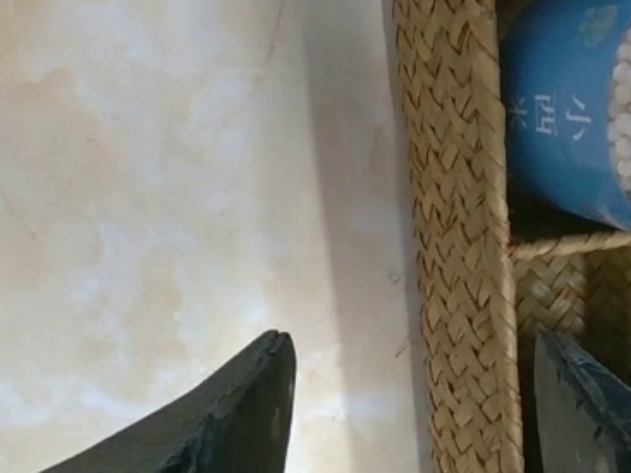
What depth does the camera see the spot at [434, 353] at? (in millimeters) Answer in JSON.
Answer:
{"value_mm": 214}
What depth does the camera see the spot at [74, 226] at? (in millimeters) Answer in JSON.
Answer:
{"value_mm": 208}
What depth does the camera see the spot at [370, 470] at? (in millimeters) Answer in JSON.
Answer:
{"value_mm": 239}
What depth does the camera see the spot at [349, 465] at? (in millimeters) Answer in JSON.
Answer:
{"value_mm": 237}
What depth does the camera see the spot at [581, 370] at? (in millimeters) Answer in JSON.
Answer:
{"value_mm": 114}
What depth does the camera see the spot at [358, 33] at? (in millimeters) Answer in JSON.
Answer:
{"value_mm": 215}
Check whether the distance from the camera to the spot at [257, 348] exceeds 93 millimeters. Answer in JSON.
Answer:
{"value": true}
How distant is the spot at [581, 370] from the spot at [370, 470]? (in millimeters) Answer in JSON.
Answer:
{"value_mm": 138}
